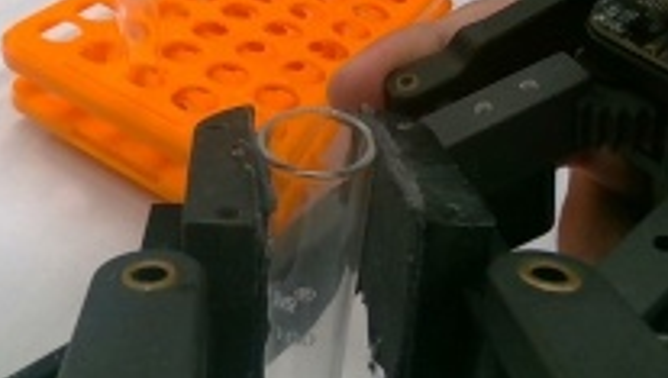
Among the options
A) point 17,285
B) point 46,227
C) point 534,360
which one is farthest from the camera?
point 46,227

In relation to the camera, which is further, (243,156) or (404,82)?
(404,82)

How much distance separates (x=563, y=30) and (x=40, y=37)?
193 mm

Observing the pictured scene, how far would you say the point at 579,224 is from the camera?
0.574 feet

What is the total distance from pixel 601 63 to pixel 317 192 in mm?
84

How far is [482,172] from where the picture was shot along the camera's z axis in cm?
15.3

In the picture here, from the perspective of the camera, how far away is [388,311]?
9.2 cm

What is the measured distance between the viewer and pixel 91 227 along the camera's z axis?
0.261m

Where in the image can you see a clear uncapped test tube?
(304, 256)

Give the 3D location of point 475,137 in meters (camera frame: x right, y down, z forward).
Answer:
(0.028, -0.011, 0.147)

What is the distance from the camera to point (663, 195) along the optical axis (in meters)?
0.151

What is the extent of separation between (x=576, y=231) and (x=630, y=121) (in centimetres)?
3.5

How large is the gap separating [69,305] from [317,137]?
15.9 centimetres

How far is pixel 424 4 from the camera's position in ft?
1.125

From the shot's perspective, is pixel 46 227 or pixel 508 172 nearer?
pixel 508 172

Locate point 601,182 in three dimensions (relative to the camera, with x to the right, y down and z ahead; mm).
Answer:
(60, -2, 170)

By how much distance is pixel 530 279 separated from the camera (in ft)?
0.249

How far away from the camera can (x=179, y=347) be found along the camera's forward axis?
0.206ft
